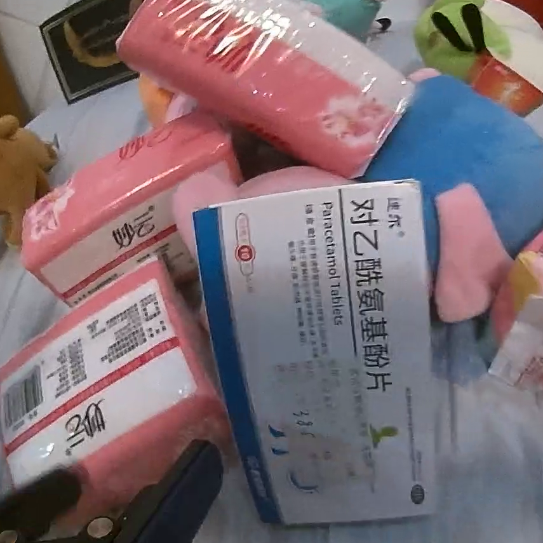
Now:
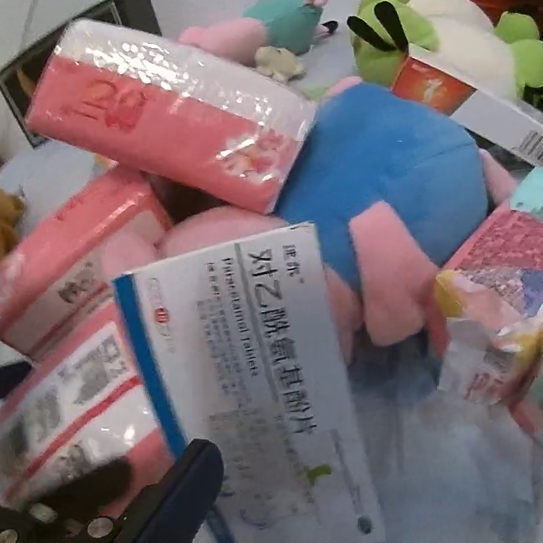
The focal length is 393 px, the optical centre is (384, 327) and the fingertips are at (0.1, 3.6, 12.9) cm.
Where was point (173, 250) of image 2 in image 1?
[263, 193]
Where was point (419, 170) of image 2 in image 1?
[502, 161]
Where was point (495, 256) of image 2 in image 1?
out of view
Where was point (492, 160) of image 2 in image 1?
out of view
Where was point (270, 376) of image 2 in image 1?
[353, 326]
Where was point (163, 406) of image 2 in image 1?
[228, 350]
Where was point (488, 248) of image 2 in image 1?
out of view
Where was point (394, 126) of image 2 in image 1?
[478, 117]
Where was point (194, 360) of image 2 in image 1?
[273, 303]
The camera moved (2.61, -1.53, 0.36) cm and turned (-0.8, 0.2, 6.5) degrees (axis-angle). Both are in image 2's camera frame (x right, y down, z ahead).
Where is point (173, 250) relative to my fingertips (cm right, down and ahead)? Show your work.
In image 1: (263, 193)
Lens distortion: too large to triangulate
Depth ≈ 13.6 cm
Right of the camera ≈ -8.3 cm
Down from the camera ≈ -3.0 cm
From the fingertips = (right, down, depth) − fingertips = (-8.3, -3.0, 13.6) − (0.1, 3.6, 12.9) = (-8.4, -6.6, 0.7) cm
Is that point where the fingertips would close? no
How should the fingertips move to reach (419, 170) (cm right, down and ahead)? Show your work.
In image 1: (502, 161)
Lens distortion: too large to triangulate
Depth ≈ 14.4 cm
Right of the camera ≈ 1.3 cm
Down from the camera ≈ -6.1 cm
From the fingertips = (right, down, depth) − fingertips = (1.3, -6.1, 14.4) − (0.1, 3.6, 12.9) = (1.2, -9.7, 1.5) cm
Is that point where the fingertips would close? no
